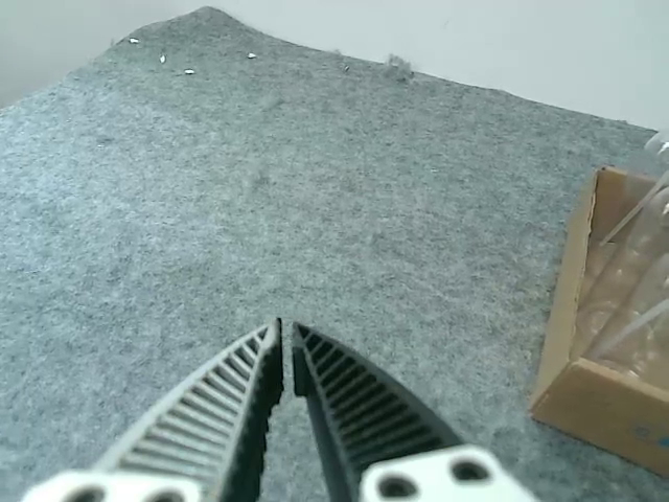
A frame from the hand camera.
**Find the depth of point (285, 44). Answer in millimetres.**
Roughly 559 millimeters.

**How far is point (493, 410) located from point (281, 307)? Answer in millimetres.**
135 millimeters

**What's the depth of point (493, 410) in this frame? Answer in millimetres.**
Maybe 253 millimeters.

